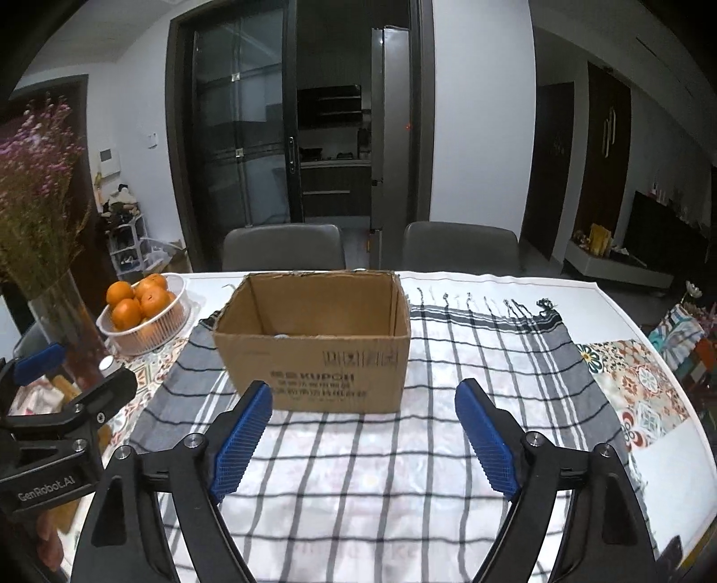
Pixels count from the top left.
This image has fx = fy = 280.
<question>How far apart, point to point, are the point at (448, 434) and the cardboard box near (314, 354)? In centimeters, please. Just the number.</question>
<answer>21.6</answer>
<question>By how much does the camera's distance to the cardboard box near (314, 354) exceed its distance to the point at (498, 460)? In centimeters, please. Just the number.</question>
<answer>22.9</answer>
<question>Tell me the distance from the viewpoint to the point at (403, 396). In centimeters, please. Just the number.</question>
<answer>40.0</answer>
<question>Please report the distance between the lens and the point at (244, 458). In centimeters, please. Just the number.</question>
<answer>8.2</answer>
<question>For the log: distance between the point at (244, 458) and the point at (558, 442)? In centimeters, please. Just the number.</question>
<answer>42.8</answer>
